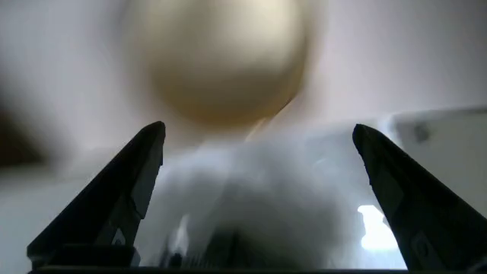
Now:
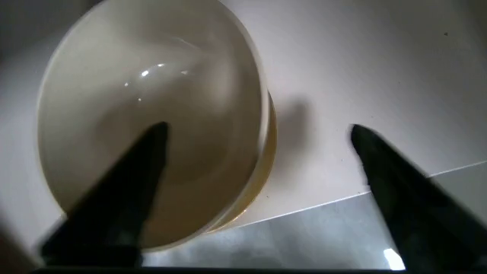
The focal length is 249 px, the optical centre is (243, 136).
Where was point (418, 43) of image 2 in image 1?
out of view
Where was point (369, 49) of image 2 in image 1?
out of view
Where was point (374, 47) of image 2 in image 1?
out of view
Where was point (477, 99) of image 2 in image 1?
out of view
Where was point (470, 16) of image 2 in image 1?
out of view
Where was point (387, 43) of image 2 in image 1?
out of view
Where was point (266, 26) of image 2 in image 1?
out of view
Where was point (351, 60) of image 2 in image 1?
out of view
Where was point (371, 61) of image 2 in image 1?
out of view
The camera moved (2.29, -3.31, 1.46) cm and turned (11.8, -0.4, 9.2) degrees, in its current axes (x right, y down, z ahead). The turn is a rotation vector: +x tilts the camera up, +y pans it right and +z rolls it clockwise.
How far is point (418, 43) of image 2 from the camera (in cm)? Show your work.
In image 1: out of view, so can't triangulate
Depth by eye ≈ 14.7 cm
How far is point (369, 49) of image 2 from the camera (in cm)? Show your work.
In image 1: out of view, so can't triangulate
Depth by eye ≈ 15.4 cm
